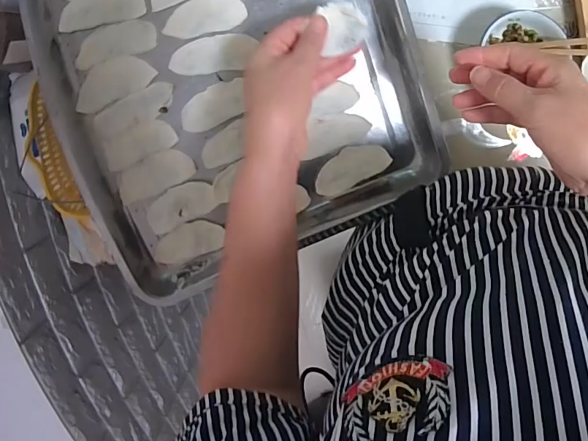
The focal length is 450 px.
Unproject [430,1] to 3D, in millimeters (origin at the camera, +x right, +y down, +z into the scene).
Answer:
(152, -269, 482)

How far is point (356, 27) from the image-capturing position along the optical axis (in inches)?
15.29

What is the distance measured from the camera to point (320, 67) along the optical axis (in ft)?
1.326

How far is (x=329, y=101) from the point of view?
501 mm

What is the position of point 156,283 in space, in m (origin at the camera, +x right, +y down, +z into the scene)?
(-0.167, 0.073, 0.513)

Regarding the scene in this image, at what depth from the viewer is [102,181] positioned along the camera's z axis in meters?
0.495

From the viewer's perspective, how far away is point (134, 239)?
0.517 m

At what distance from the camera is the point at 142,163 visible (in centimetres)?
50.3

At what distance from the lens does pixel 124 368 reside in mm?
731

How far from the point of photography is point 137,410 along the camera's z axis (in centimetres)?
72.1

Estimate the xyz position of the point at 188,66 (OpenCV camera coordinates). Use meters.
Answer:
(-0.126, -0.167, 0.474)

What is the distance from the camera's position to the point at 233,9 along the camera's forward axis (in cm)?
45.8
